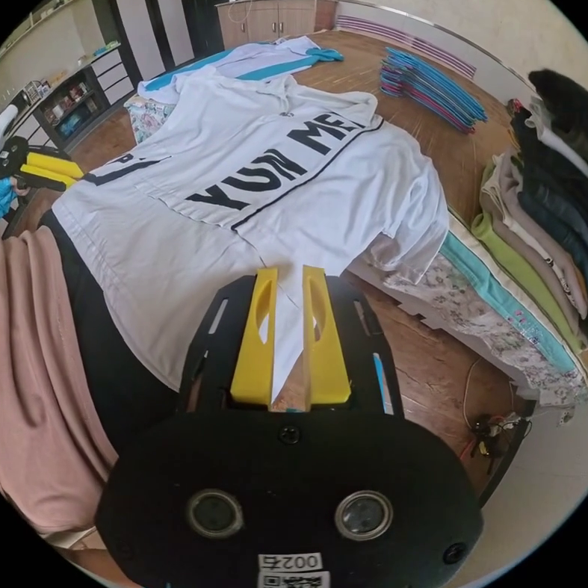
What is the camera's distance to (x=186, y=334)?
184 millimetres

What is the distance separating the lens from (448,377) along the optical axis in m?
0.979

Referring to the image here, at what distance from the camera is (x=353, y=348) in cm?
7.6

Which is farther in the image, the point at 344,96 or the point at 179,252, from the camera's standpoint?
the point at 344,96

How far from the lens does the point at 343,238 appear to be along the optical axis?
0.335 m

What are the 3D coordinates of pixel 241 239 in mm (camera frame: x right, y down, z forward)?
(-64, -66, 245)

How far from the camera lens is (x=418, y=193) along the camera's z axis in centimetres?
36.3

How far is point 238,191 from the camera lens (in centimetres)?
30.9

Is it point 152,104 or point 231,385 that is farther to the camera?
point 152,104

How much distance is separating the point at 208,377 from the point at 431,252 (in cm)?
55.6

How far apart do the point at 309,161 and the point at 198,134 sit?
314 mm

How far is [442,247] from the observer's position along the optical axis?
43.6 centimetres

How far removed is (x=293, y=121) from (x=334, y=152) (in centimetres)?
15.5

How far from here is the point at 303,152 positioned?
38.4cm

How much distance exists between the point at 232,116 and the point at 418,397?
57.15 inches

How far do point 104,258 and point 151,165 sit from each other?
25.5 cm

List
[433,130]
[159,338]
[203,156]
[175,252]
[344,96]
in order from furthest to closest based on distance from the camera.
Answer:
[433,130] > [344,96] > [203,156] > [175,252] > [159,338]

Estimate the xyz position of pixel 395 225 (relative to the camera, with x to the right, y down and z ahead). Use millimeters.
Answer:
(215, -140, 393)

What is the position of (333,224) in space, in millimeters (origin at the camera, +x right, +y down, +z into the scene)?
(67, -114, 330)

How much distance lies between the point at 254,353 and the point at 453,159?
2.548 ft

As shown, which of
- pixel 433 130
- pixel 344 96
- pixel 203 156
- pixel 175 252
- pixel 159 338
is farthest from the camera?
pixel 433 130

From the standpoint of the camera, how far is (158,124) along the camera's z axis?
60.6cm

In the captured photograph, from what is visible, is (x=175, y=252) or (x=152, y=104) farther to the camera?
(x=152, y=104)
